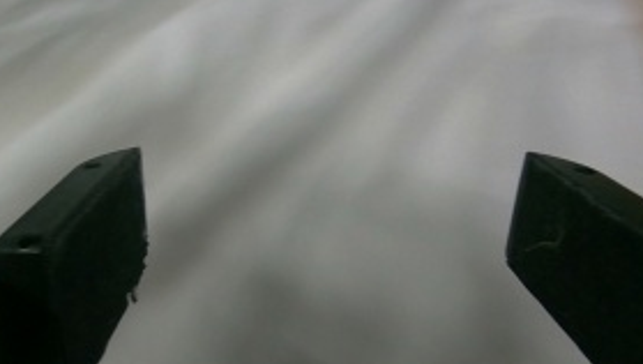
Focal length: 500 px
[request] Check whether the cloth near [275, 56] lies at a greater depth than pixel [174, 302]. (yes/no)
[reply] yes
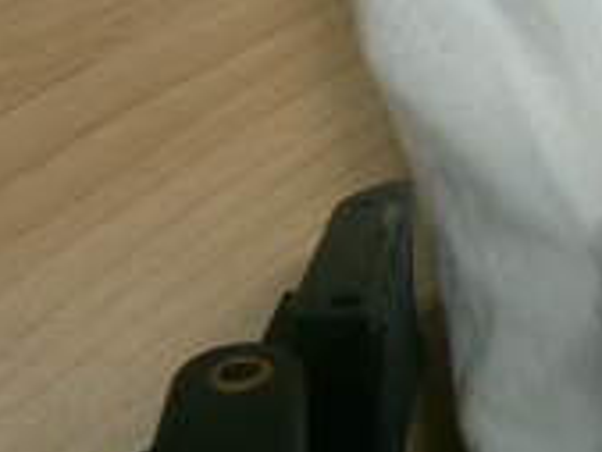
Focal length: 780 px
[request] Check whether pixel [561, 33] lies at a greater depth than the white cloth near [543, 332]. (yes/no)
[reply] yes
